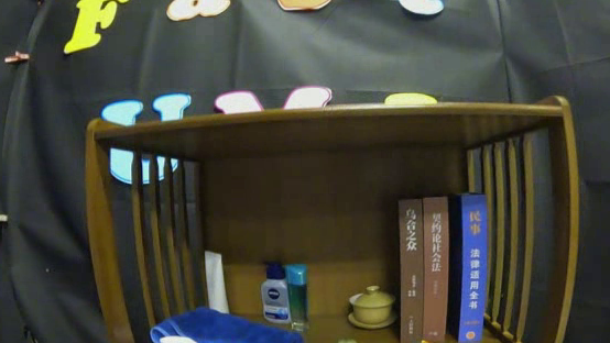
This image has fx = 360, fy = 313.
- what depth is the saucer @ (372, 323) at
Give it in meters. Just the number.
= 0.564
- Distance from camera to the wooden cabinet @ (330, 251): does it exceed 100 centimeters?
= No
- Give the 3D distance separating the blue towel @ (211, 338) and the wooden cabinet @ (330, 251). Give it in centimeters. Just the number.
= 31.1
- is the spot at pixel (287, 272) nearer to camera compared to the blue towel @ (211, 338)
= No
